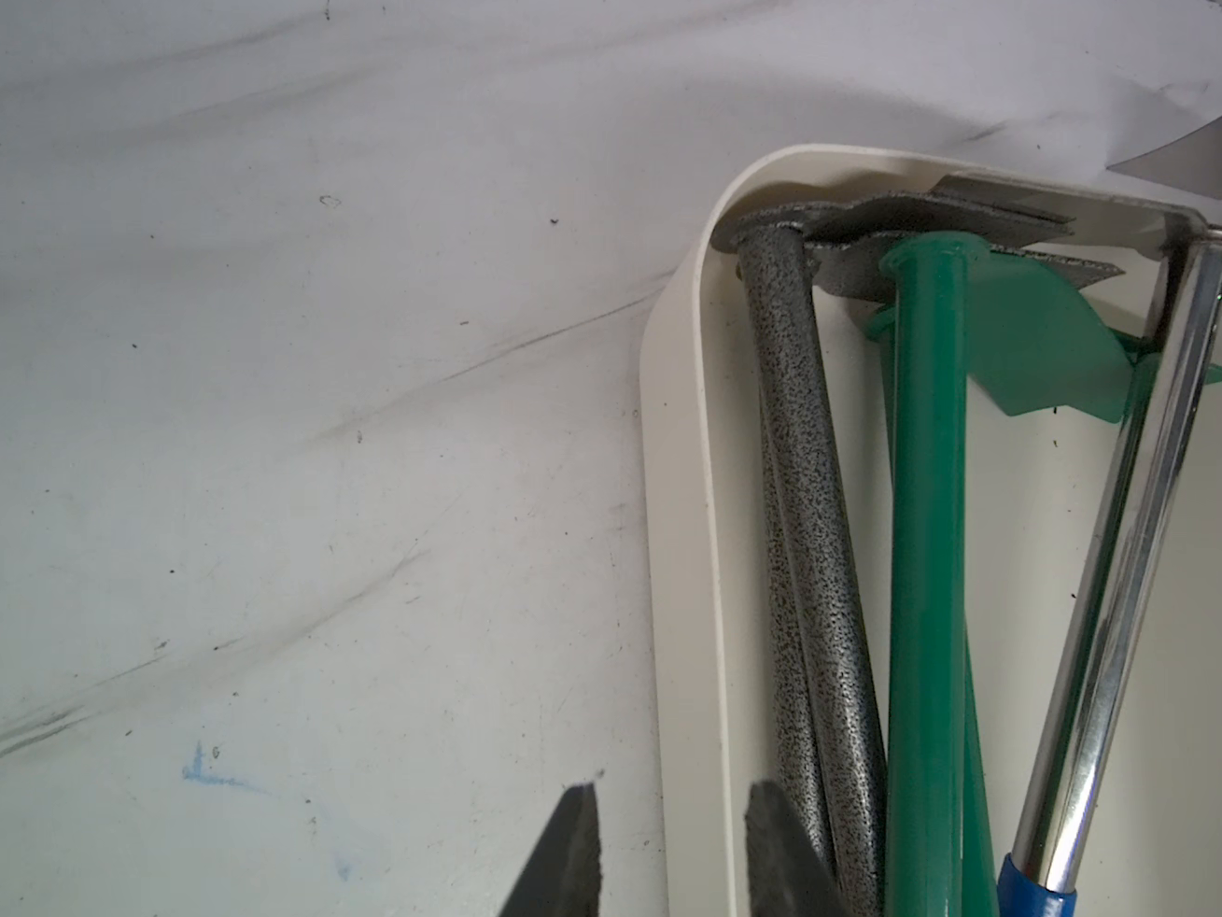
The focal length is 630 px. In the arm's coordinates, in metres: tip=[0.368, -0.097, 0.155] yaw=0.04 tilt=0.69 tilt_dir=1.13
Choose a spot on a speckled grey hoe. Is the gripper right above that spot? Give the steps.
Speckled grey hoe: pixel (771, 251)
Where the gripper would land: (507, 656)
Error right in the picture ~ 0.072 m
Error up in the picture ~ 0.126 m
Picture right, in the arm's axes = (cos(yaw), sin(yaw)) = (cos(0.04), sin(0.04)) = (0.999, 0.040)
Picture up, in the arm's axes = (-sin(yaw), cos(yaw)) = (-0.040, 0.999)
Move = error right * picture right + error up * picture up = 0.072 * (0.999, 0.040) + 0.126 * (-0.040, 0.999) = (0.067, 0.129) m
Goal = tip + move = (0.368, -0.097) + (0.067, 0.129) = (0.435, 0.032) m
Length of the move = sqrt(0.067**2 + 0.129**2) = 0.145 m
Lined up (within 0.02 m)? 0.145 >= 0.02, so no
